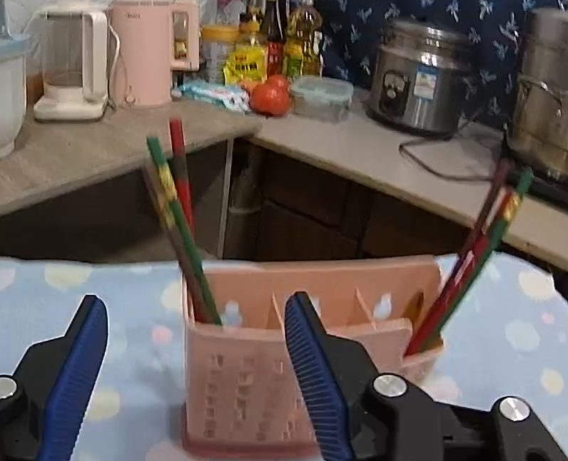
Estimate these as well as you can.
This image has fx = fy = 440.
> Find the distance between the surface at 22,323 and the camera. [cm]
37.3
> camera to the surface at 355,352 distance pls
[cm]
9.7
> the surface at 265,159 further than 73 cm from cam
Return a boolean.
true
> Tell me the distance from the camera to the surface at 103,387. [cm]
34.2
